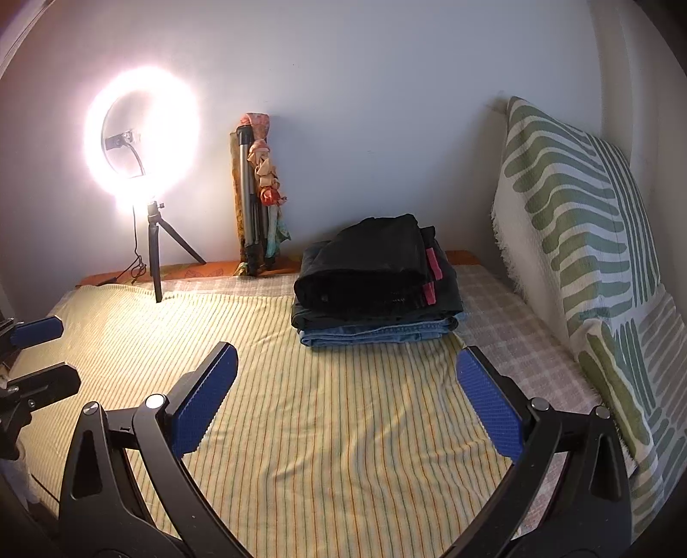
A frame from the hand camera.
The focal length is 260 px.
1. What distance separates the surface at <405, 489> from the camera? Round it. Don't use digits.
Seven inches
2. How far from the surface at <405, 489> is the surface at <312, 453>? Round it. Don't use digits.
Four inches
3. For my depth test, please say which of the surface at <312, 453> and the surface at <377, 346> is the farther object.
The surface at <377, 346>
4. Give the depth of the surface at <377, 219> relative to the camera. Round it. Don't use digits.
Twenty-one inches
